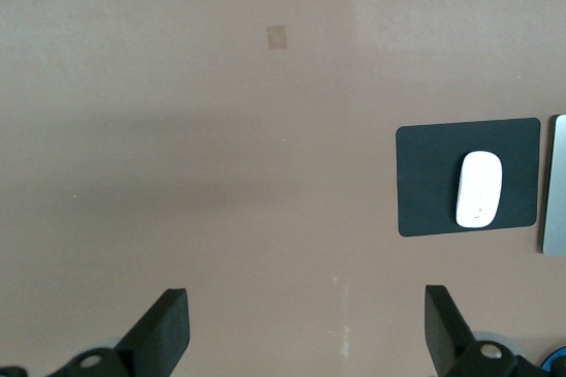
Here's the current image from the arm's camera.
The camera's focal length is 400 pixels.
Any idea how wide the mouse at (x=479, y=188) is?
2.4 inches
I'm curious how long the mouse at (x=479, y=188) is.
4.4 inches
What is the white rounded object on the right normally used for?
It is a computer mouse, used to move a pointer and click on things on a screen.
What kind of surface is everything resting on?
Things are resting on a plain, smooth beige-grey surface with some scuffs and marks.
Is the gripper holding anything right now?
No, there is nothing between its open black fingers.
